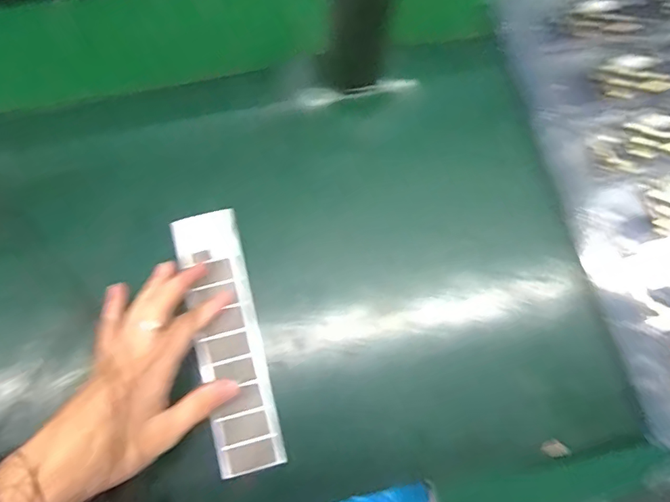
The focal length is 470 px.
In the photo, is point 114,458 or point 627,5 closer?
point 114,458

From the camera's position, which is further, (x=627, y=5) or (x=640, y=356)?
(x=627, y=5)

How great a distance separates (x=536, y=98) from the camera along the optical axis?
0.446m

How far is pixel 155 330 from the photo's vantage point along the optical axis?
1.171 feet

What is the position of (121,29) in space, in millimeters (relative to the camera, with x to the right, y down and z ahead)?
(-239, -248, 530)

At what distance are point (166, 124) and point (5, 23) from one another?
220 millimetres

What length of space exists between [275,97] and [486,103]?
0.197m

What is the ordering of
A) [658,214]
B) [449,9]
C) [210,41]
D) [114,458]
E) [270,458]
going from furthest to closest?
[210,41]
[449,9]
[658,214]
[270,458]
[114,458]

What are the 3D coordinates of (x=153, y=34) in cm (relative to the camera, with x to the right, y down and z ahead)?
(-20.9, -24.9, 54.4)

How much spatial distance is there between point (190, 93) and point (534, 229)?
0.344 metres

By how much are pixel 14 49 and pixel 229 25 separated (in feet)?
0.751

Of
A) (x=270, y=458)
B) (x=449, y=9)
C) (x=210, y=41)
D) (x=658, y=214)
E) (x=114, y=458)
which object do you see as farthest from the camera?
(x=210, y=41)

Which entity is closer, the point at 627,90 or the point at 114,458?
the point at 114,458

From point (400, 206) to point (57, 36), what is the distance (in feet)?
1.347

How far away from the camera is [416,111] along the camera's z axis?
0.442 m

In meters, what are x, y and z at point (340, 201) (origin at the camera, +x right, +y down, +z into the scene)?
(0.005, -0.049, 0.465)

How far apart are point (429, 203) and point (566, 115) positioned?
0.488 feet

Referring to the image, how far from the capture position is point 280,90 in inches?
17.38

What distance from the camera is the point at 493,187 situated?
0.443m

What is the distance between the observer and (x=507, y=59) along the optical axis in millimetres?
451

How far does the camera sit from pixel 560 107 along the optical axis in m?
0.443

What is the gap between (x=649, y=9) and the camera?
456 millimetres

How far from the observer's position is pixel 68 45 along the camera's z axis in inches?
20.49
